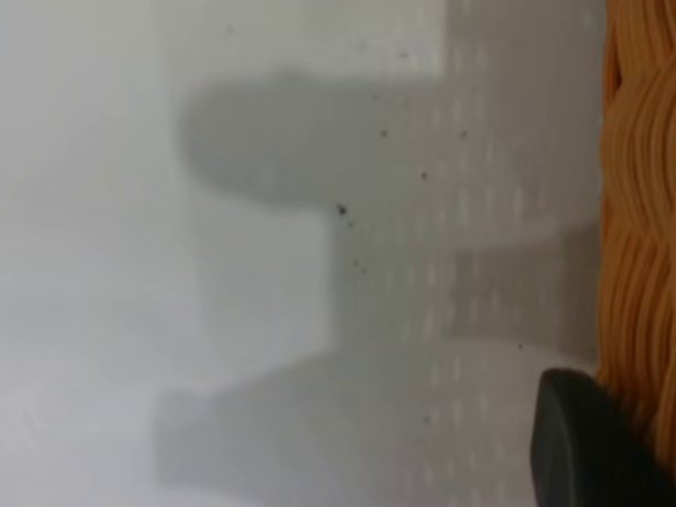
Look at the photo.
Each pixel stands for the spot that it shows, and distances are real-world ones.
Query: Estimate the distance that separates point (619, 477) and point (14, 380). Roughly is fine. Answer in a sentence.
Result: The 3D distance between point (619, 477) and point (14, 380) comes to 142 mm.
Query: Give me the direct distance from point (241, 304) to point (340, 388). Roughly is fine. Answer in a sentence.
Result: Between point (241, 304) and point (340, 388), the distance is 32 mm.
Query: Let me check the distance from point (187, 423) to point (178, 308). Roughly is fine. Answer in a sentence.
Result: Point (187, 423) and point (178, 308) sit about 29 mm from each other.
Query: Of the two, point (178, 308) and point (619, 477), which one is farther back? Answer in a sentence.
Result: Comparing point (178, 308) with point (619, 477), the object at greater depth is point (178, 308).
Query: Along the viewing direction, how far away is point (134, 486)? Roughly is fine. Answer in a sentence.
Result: The estimated depth of point (134, 486) from the camera is 174 mm.
